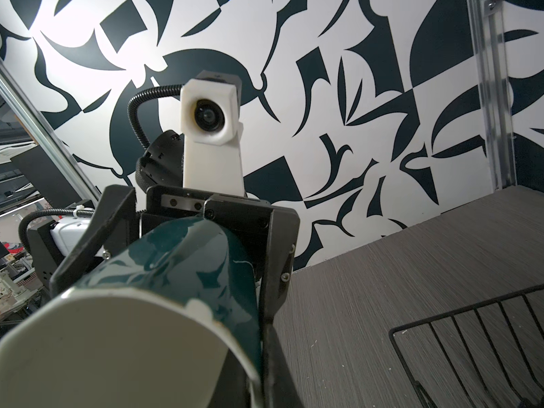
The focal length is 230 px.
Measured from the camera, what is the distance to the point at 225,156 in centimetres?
16.5

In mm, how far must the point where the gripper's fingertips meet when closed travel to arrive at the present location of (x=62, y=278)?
91

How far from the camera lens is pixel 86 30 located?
497 mm

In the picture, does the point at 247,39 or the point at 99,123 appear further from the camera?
the point at 99,123

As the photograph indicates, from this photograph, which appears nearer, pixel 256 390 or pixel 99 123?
pixel 256 390

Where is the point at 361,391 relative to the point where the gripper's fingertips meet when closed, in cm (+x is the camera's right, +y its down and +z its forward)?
(14.7, 22.2, 27.0)

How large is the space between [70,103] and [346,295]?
2.668 feet

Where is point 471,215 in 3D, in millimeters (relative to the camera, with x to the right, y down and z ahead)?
(451, 26, 557)

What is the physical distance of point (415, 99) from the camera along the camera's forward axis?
1.874 ft

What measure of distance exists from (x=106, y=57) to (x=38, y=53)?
17.0cm

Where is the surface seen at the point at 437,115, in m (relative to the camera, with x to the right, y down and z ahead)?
(0.395, -0.200, 0.584)

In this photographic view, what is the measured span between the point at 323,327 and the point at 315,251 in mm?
266

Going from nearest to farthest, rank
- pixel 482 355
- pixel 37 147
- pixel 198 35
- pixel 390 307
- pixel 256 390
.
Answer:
pixel 256 390 < pixel 482 355 < pixel 390 307 < pixel 198 35 < pixel 37 147

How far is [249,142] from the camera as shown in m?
0.60

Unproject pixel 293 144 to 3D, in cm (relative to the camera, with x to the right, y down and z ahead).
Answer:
(5.2, -14.5, 60.4)

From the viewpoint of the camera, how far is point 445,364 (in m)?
0.35

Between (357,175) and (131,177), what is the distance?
63.6cm

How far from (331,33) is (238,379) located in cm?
62.0

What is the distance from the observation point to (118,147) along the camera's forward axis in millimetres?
594

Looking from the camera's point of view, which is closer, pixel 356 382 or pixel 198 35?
pixel 356 382

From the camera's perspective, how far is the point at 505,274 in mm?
422

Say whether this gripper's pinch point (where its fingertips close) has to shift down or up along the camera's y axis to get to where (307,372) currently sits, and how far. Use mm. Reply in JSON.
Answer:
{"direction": "down", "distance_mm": 239}

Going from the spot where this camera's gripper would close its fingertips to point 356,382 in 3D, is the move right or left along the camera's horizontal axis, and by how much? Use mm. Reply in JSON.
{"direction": "right", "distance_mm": 144}

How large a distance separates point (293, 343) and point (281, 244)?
16.86 inches

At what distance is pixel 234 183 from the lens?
177 millimetres

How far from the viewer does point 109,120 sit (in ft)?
1.86

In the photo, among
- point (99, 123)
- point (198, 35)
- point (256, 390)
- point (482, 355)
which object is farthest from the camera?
point (99, 123)
